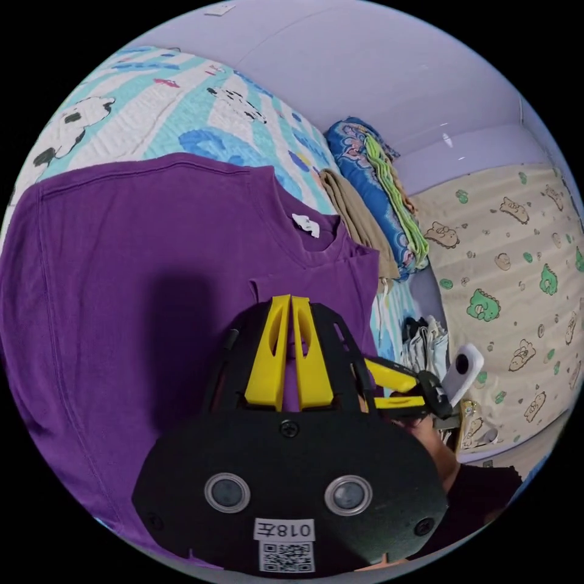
The depth of the point at (x=363, y=152) is 62.5 cm.
From where the picture was taken, the point at (x=226, y=279) is about 12.5 cm away.
Of the two, the point at (x=314, y=185) and the point at (x=441, y=314), the one nearest the camera is the point at (x=314, y=185).
